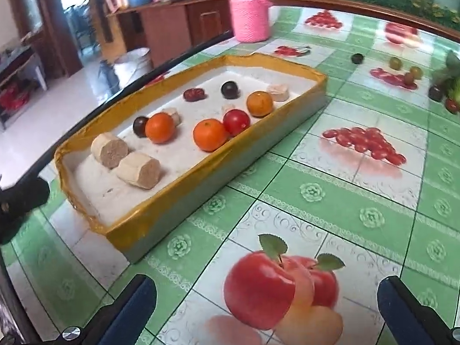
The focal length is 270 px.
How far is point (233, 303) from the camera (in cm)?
17.6
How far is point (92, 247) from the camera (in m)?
0.205
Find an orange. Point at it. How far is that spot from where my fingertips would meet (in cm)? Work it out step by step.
Where the fingertips would meet: pixel (266, 273), depth ~ 12.9 cm
Orange: pixel (209, 134), depth ~ 25.6 cm
Forward = object depth - fingertip depth = 25.6 - 12.9 = 12.7 cm
Right of the fingertips ~ -5.5 cm
Down from the fingertips ~ -10.2 cm
Total distance = sqrt(forward**2 + right**2 + down**2) = sqrt(12.7**2 + (-5.5)**2 + (-10.2)**2) = 17.2 cm
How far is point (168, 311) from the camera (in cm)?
17.2
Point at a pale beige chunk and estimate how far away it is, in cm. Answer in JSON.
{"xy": [137, 169], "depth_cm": 22.2}
